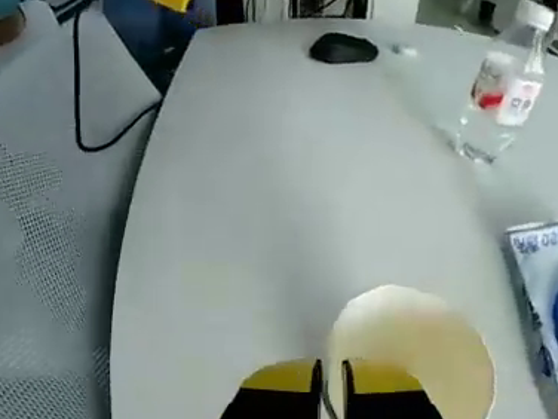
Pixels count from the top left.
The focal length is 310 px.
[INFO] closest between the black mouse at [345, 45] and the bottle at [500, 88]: The bottle.
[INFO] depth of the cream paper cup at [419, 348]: 11 cm.
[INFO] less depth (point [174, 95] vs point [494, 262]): Point [494, 262].
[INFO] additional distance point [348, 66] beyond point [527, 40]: 24 cm.
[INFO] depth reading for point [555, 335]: 15 cm.
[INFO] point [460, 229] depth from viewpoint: 22 cm.
